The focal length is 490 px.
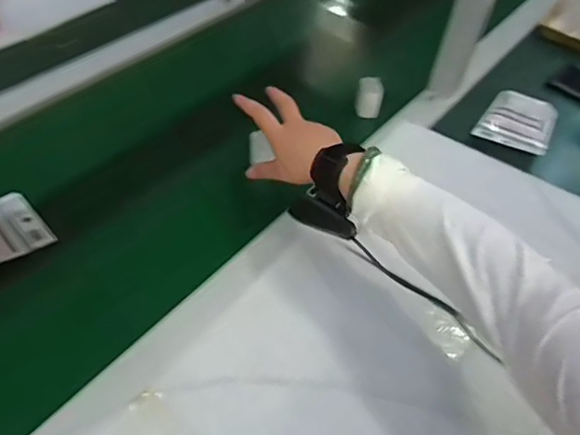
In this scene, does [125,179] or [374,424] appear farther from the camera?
[125,179]

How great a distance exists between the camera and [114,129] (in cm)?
80.5

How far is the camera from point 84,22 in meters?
0.849

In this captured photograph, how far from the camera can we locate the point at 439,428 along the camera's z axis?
44.0cm

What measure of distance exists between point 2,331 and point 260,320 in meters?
0.463

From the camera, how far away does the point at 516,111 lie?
726mm

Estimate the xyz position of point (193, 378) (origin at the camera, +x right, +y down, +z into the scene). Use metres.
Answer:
(-0.092, 0.154, 0.466)

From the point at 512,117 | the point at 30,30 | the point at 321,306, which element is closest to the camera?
the point at 321,306

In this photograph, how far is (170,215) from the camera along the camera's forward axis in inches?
33.30

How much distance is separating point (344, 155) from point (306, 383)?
0.741 feet

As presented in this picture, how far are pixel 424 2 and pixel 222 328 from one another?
1517mm

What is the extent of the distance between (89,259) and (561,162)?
2.787 ft

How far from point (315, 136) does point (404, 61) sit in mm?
1458

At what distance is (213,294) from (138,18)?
65.5 centimetres

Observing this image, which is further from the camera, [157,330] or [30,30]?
[30,30]

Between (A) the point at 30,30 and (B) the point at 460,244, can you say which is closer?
(B) the point at 460,244

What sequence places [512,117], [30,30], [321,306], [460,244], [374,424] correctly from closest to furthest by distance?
[460,244], [374,424], [321,306], [512,117], [30,30]

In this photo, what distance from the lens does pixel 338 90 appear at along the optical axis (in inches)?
38.92

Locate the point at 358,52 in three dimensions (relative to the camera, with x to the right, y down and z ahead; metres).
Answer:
(0.136, -0.327, 0.966)

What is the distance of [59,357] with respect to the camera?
76.6cm

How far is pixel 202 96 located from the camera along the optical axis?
81.4 centimetres

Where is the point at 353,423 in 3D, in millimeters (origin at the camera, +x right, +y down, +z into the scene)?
(59, 192, 454)

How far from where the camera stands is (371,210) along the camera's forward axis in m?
0.448
